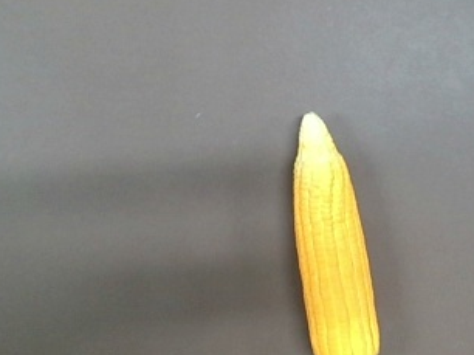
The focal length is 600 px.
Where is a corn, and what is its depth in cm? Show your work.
Pixel: (336, 278)
Edge pixels: (299, 266), (367, 257)
Size in pixels = sqrt((367 - 299)^2 + (266 - 257)^2) = 69 px
Physical size ≈ 4.7 cm
Depth = focal length * physical size / size in pixels = 600 * 4.7 / 69 = 40.9 cm
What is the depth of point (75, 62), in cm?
43.4
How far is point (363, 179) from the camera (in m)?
0.439
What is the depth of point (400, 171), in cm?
43.7
